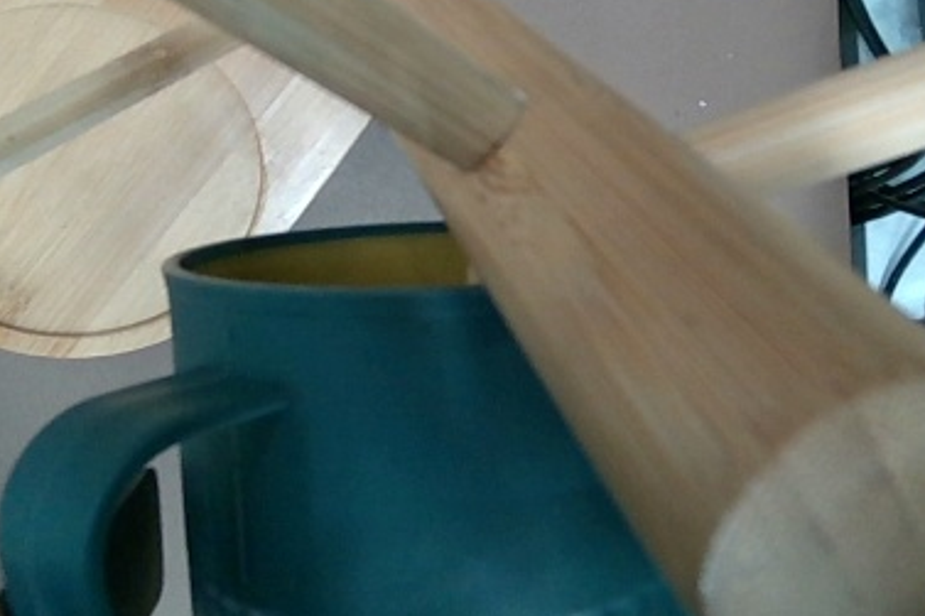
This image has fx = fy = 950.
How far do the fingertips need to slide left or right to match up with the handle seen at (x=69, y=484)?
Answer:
3.3 centimeters left.
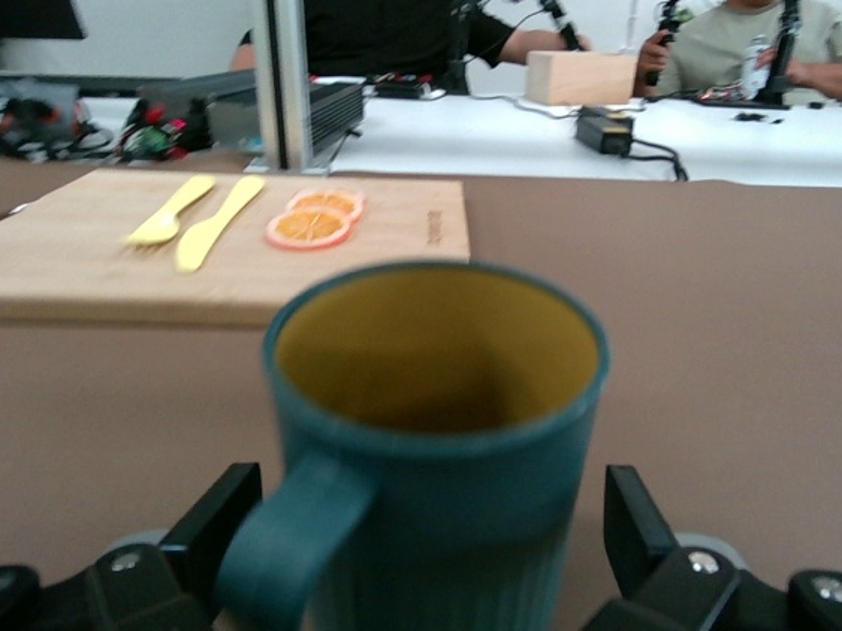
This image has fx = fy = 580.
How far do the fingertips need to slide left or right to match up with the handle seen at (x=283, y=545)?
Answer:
2.1 centimeters left.
